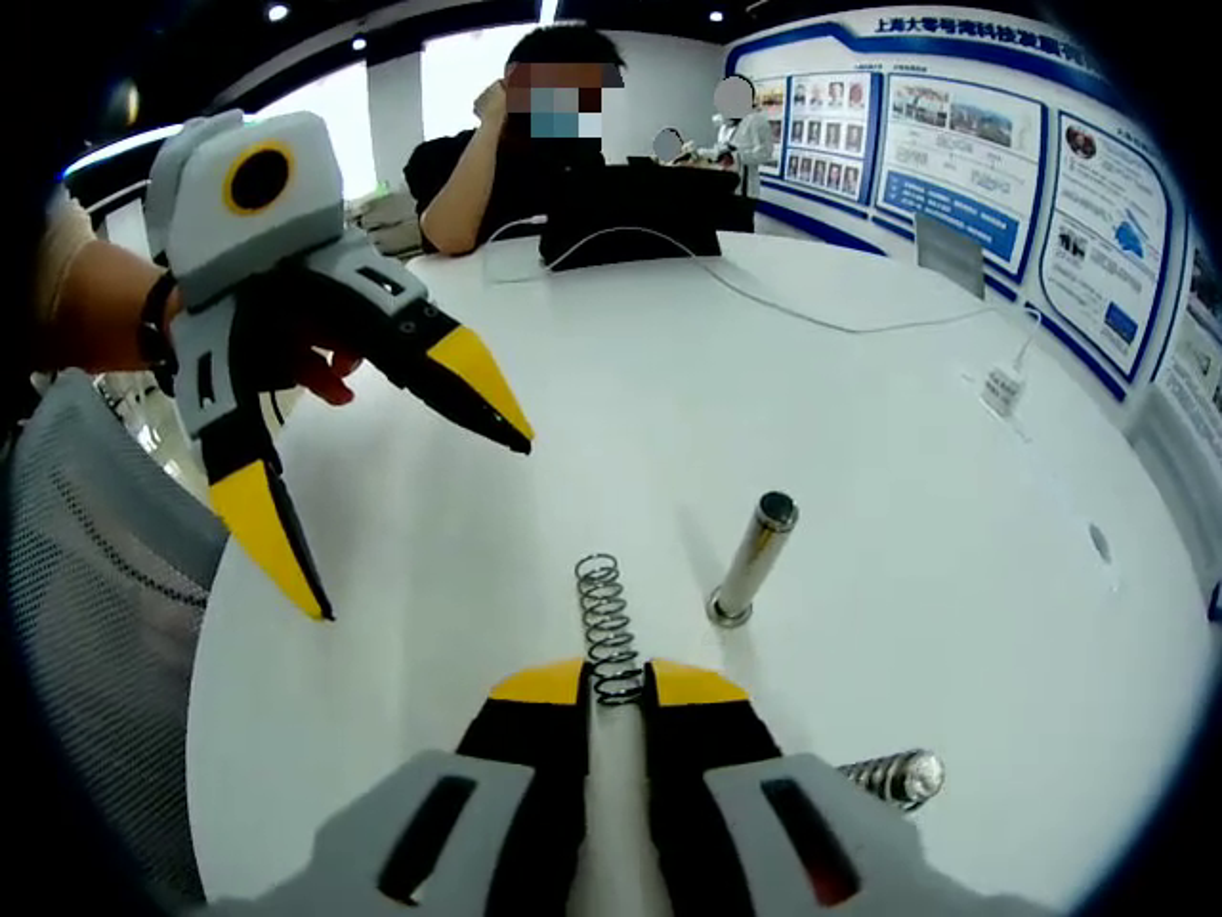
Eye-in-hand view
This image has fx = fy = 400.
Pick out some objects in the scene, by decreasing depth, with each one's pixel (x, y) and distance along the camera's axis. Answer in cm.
- black laptop: [688, 207], 40.6 cm
- silver metal cylinder: [774, 518], 9.3 cm

